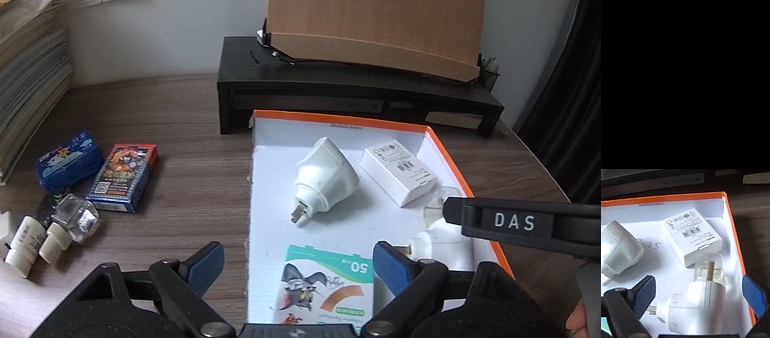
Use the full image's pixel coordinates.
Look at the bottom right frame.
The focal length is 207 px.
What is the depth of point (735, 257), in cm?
24.9
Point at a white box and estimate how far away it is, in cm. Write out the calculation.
Pixel: (692, 235)
Edge pixels: (672, 245), (710, 225)
Size in pixels = sqrt((710 - 672)**2 + (245 - 225)**2) = 43 px
Real size ~ 6.1 cm
Distance = focal length * real size / size in pixels = 207 * 6.1 / 43 = 29.4 cm
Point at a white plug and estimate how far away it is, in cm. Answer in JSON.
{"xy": [618, 252], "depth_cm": 24.5}
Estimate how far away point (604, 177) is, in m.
0.319
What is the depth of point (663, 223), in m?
0.297
